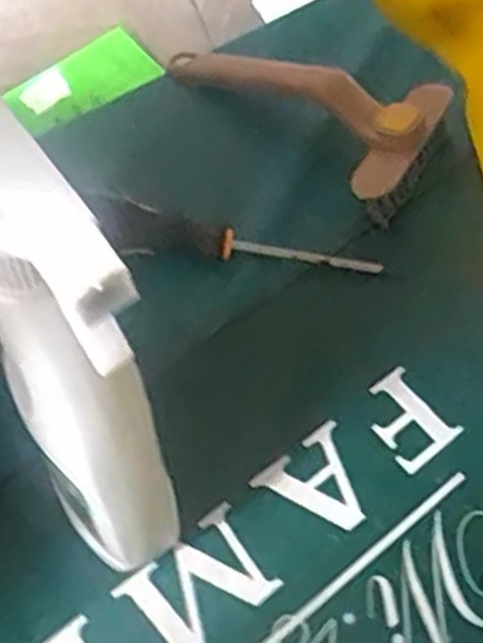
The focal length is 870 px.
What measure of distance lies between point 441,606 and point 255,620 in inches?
3.39

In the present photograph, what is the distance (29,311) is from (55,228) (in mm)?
61

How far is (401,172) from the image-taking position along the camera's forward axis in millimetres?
492

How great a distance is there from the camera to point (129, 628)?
400mm

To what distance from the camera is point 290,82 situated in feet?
1.71

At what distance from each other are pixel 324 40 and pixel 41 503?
34.5 centimetres

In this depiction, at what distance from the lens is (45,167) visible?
0.20 m

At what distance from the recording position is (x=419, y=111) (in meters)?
0.50

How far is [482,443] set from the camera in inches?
17.44

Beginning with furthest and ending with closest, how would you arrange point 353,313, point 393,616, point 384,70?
point 384,70 → point 353,313 → point 393,616

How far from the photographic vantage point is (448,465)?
43.9cm

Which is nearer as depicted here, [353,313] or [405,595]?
[405,595]

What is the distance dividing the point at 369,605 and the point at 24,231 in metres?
0.28

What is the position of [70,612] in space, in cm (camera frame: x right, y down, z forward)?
(-7.7, 13.1, 40.3)

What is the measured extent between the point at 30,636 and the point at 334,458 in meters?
0.16

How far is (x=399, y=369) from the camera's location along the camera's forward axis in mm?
462

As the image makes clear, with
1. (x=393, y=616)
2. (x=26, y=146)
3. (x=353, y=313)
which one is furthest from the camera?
(x=353, y=313)

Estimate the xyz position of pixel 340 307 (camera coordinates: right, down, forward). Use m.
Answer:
(0.056, -0.008, 0.489)

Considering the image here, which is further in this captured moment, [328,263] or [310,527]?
[328,263]

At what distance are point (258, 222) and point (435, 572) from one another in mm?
256

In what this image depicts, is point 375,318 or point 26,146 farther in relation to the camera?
point 375,318

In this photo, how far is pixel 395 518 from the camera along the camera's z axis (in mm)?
425

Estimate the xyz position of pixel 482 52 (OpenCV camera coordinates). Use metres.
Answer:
(0.084, -0.094, 0.297)
